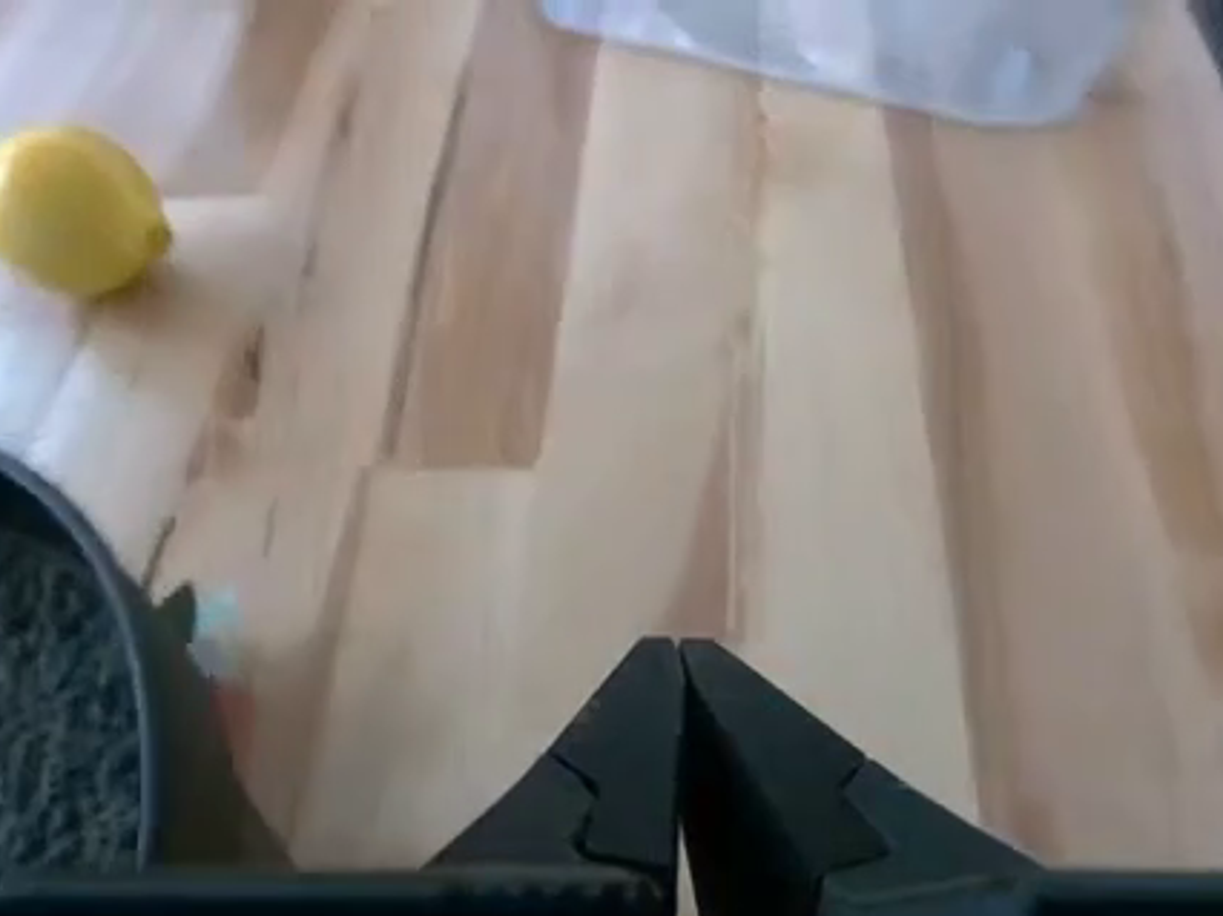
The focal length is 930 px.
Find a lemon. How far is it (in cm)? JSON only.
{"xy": [67, 196], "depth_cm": 23.8}
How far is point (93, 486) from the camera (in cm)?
22.3
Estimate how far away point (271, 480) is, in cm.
21.8
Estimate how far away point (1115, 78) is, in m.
0.261
